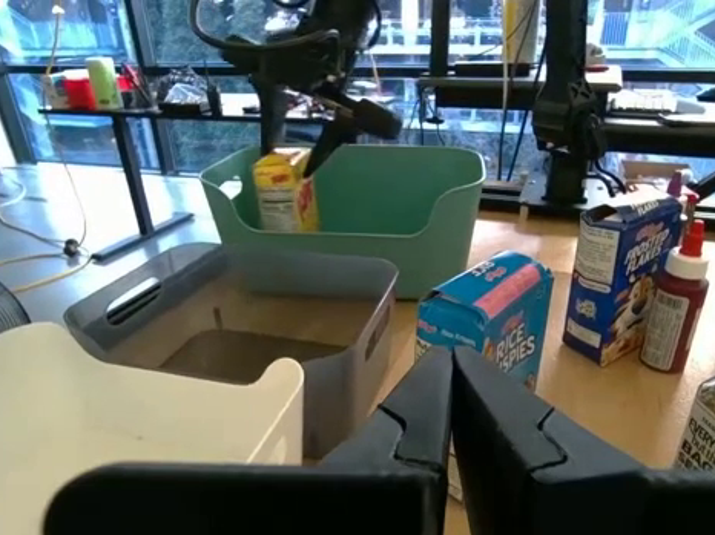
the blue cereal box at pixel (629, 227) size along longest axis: 13.4 cm
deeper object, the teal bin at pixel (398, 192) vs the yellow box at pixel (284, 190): The teal bin
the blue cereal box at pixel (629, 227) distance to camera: 34.9 cm
